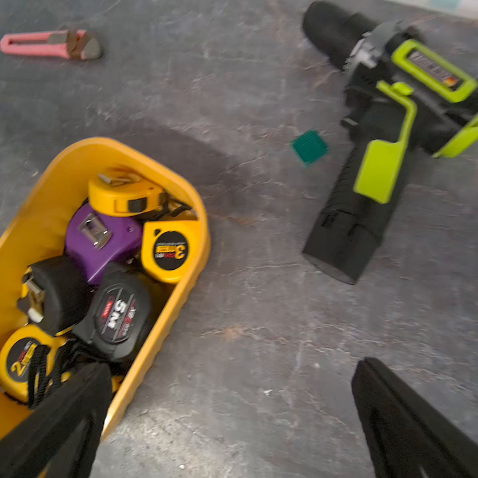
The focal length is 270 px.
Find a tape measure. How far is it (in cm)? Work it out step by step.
Location: (124, 194)
Opposite edges: (89, 192), (165, 192)
Size in the image = 165 - 89 = 76 px
Actual size ≈ 6.9 cm
Distance = focal length · actual size / size in the image = 270 · 6.9 / 76 = 24.5 cm
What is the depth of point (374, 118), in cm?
22.8
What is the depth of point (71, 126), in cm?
33.4
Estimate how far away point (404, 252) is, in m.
0.241
